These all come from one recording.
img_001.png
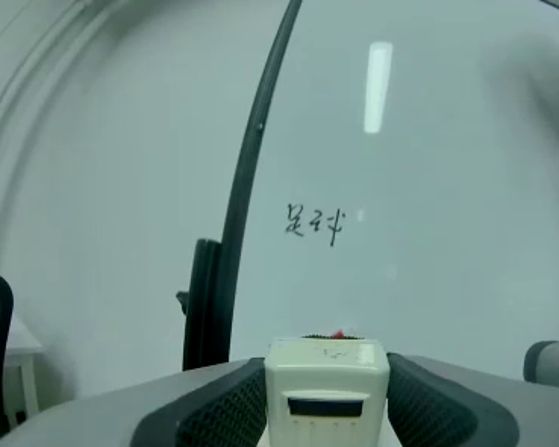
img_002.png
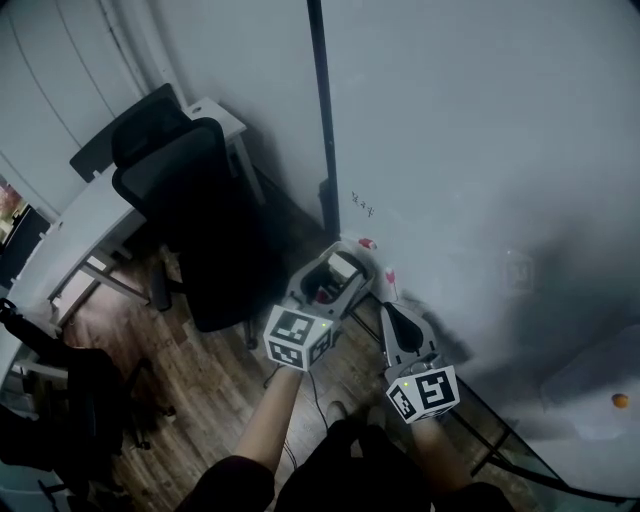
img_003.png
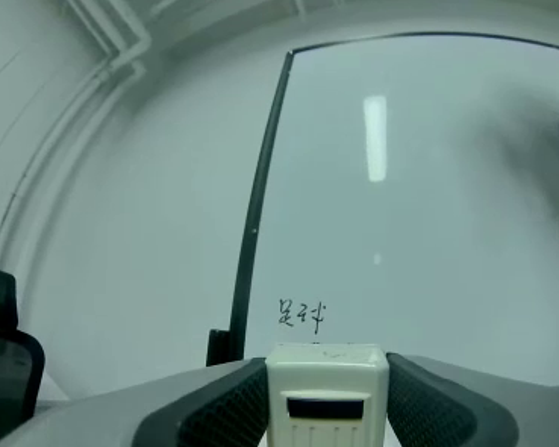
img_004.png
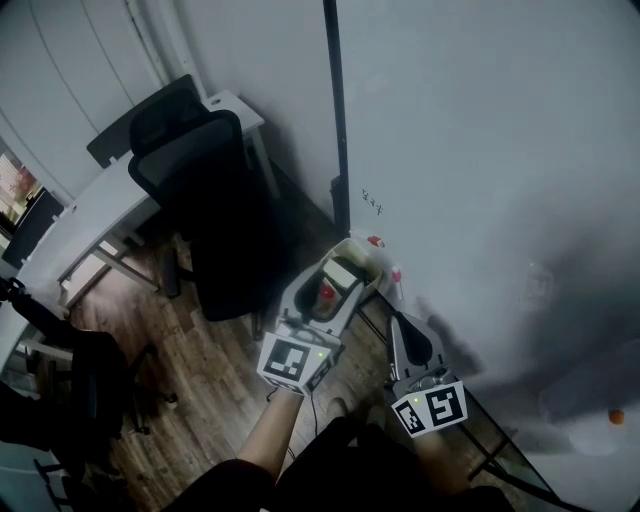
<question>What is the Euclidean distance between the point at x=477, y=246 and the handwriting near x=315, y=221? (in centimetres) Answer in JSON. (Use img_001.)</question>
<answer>{"value_cm": 13.1}</answer>
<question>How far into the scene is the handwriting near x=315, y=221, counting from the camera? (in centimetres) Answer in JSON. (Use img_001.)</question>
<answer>{"value_cm": 17.8}</answer>
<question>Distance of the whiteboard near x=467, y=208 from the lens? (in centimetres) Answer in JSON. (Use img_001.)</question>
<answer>{"value_cm": 14.6}</answer>
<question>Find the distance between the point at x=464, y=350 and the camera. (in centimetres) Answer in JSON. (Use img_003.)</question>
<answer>{"value_cm": 13.5}</answer>
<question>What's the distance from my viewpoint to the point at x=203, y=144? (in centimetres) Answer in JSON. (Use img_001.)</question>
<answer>{"value_cm": 68.0}</answer>
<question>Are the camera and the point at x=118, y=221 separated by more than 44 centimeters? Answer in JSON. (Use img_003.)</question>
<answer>{"value": true}</answer>
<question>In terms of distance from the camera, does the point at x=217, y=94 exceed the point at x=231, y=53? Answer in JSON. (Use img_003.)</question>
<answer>{"value": false}</answer>
